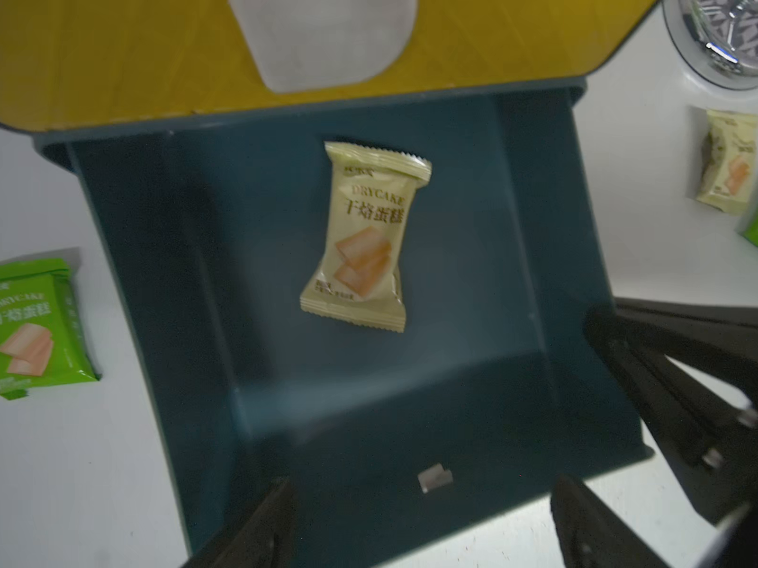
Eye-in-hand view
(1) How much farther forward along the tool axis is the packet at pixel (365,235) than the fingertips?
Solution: Counting only the direction the gripper points, the packet at pixel (365,235) is ahead of the jaw tips by 11.7 cm.
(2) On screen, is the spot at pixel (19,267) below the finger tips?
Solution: No.
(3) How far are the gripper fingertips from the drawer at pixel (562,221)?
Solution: The drawer at pixel (562,221) sits 14.4 cm from the gripper's fingertips.
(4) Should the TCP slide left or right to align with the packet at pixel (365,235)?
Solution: With respect to the fingers, the packet at pixel (365,235) is located on the left.
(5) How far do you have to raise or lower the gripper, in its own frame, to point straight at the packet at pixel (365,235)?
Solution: In the tool frame, the up-or-down offset from the tool line to the packet at pixel (365,235) is 3.4 cm up.
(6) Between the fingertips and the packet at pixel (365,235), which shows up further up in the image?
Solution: In the image, the packet at pixel (365,235) appears further up.
